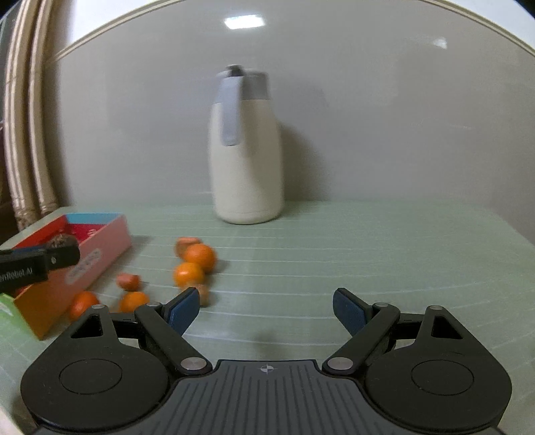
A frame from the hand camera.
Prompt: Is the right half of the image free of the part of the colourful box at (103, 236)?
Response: yes

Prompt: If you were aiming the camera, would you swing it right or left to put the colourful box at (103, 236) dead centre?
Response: left

